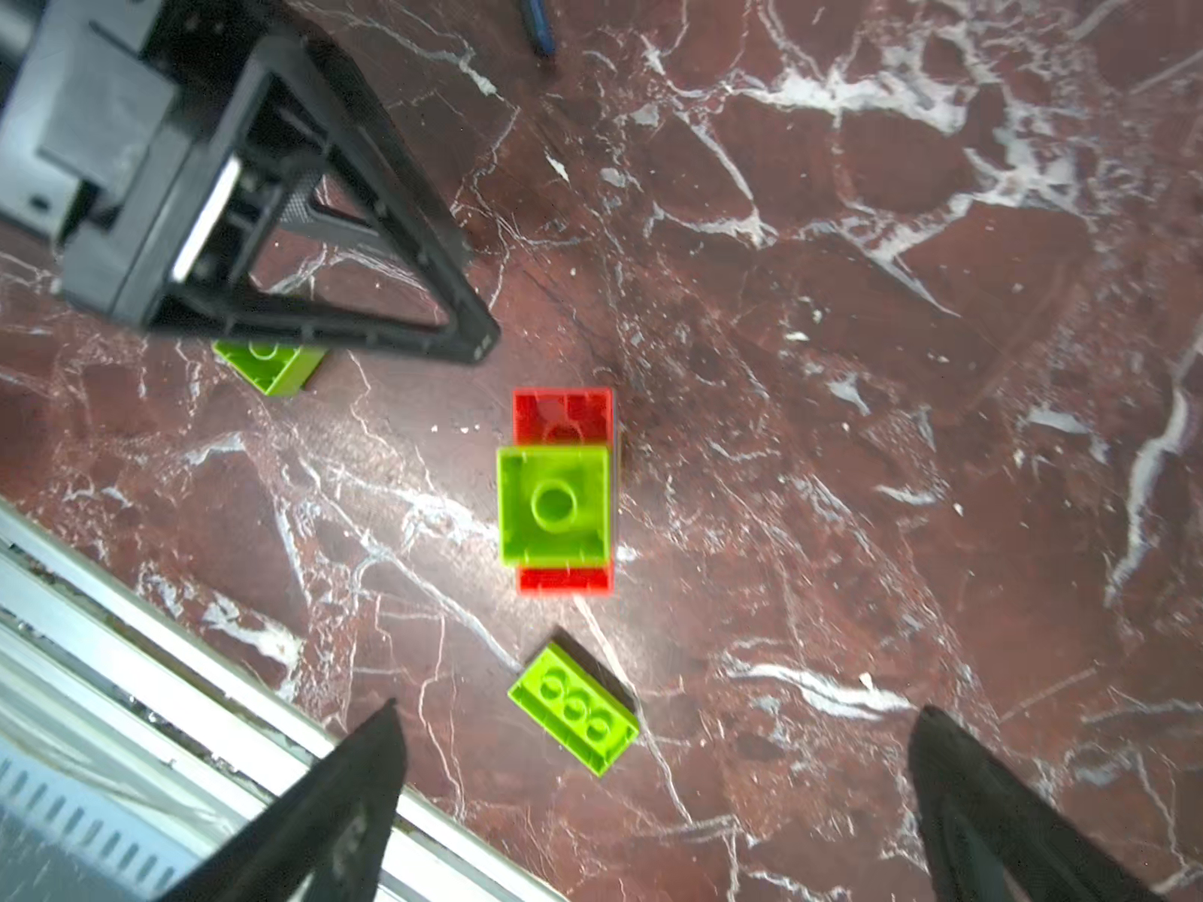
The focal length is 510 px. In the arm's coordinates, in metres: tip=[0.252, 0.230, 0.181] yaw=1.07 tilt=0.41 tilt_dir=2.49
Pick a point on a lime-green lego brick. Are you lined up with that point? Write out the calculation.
Lime-green lego brick: pixel (558, 693)
Where the gripper would land: (636, 524)
Error right in the image ≈ -0.041 m
Error up in the image ≈ -0.083 m
Image right, in the arm's axes = (cos(yaw), sin(yaw)) = (cos(1.07), sin(1.07)) = (0.480, 0.877)
Image up, in the arm's axes = (-sin(yaw), cos(yaw)) = (-0.877, 0.480)
Move = error right × image right + error up × image up = -0.041 × (0.480, 0.877) + (-0.083) × (-0.877, 0.480) = (0.053, -0.076) m
New position = tip + move = (0.252, 0.230) + (0.053, -0.076) = (0.305, 0.154) m
Length of the move = √(0.053² + (-0.076)²) = 0.093 m
Lined up (within 0.02 m)? 0.093 ≥ 0.02, so no
